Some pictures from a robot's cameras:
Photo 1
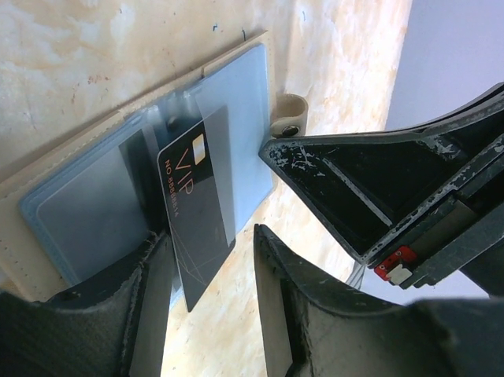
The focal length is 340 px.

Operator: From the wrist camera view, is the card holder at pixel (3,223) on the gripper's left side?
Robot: yes
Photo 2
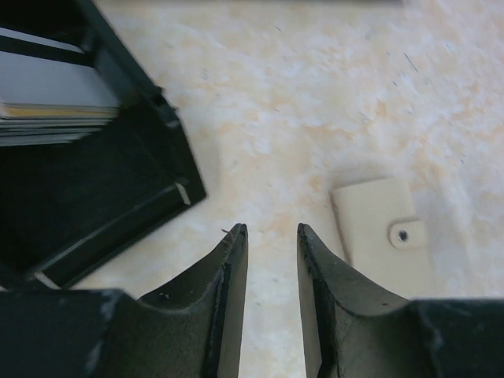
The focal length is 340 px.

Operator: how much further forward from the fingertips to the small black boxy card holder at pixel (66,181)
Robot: around 0.073 m
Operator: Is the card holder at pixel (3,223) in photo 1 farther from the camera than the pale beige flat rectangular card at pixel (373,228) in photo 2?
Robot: no
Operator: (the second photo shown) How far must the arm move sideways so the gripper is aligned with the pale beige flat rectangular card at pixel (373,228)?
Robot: right by 0.086 m
